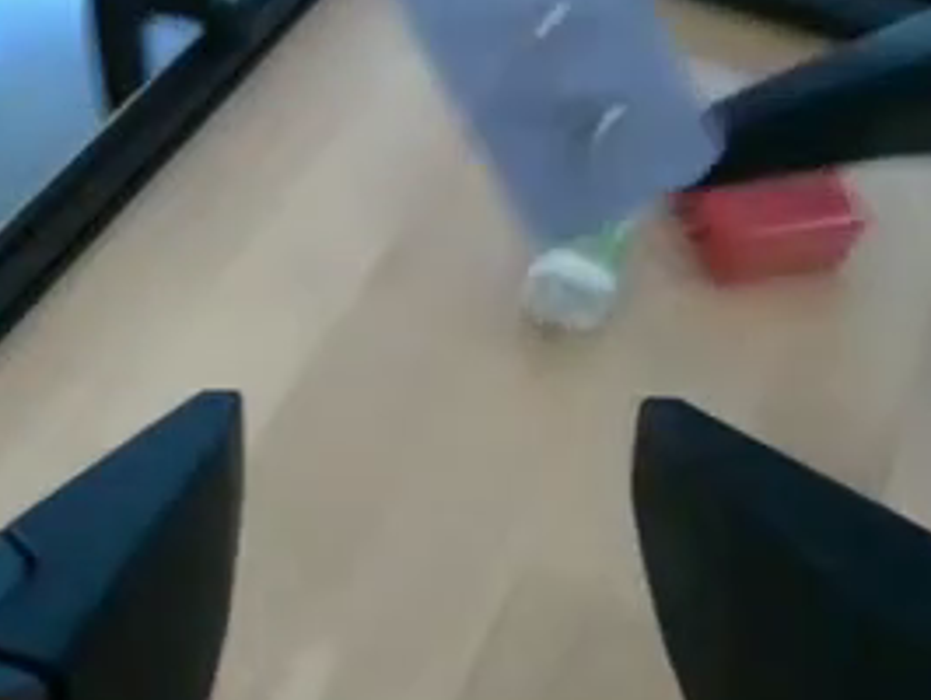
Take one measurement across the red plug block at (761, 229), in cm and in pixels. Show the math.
Physical size ≈ 6.0 cm
Endpoints: (692, 240), (858, 216)
Size in pixels = √((858 - 692)² + (240 - 216)²) = 168 px
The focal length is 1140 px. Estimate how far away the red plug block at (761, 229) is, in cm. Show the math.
Depth = focal length × physical size / size in pixels = 1140 × 6.0 / 168 = 40.7 cm
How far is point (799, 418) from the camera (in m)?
0.384
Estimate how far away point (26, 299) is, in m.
0.405
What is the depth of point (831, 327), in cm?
41.1
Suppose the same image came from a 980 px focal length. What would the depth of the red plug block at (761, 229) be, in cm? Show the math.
Depth = focal length × physical size / size in pixels = 980 × 6.0 / 168 = 35.0 cm
